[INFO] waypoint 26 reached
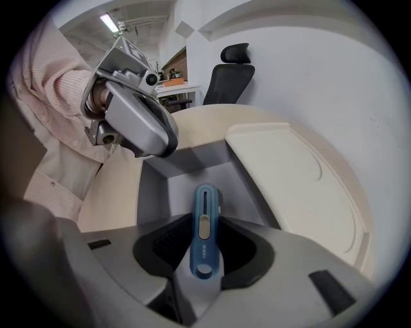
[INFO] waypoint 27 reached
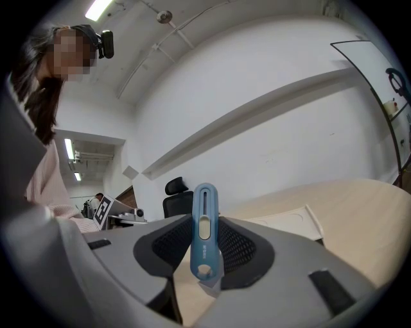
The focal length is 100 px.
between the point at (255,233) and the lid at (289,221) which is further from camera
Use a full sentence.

From the camera's viewpoint, the farther of the point at (255,233) and the lid at (289,221) is the lid at (289,221).

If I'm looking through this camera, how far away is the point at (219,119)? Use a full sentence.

Measured from the camera, the point at (219,119) is 77.1 cm away.

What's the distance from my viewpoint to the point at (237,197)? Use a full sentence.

Measured from the camera, the point at (237,197) is 82.9 cm away.

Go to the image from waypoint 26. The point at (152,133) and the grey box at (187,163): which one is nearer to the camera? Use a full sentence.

The nearer to the camera, of the point at (152,133) and the grey box at (187,163), is the point at (152,133).

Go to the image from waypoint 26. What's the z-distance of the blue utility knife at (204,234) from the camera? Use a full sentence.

The blue utility knife at (204,234) lies at roughly 9.1 cm from the camera.

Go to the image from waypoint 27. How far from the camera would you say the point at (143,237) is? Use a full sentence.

The estimated depth of the point at (143,237) from the camera is 5.3 cm.

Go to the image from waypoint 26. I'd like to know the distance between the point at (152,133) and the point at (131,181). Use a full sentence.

The Euclidean distance from the point at (152,133) to the point at (131,181) measures 15.1 cm.

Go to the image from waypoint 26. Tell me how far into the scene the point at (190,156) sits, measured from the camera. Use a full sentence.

The distance from the camera to the point at (190,156) is 13.8 cm.

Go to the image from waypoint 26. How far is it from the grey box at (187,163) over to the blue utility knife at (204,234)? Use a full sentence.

The Euclidean distance from the grey box at (187,163) to the blue utility knife at (204,234) measures 9.9 cm.

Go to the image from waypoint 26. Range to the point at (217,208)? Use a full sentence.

The camera is separated from the point at (217,208) by 10.9 cm.

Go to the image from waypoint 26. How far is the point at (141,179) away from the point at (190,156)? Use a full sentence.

The straight-line distance between the point at (141,179) and the point at (190,156) is 7.1 cm.

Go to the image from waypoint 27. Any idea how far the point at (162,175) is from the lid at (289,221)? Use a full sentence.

The vector from the point at (162,175) to the lid at (289,221) has a length of 141.1 cm.

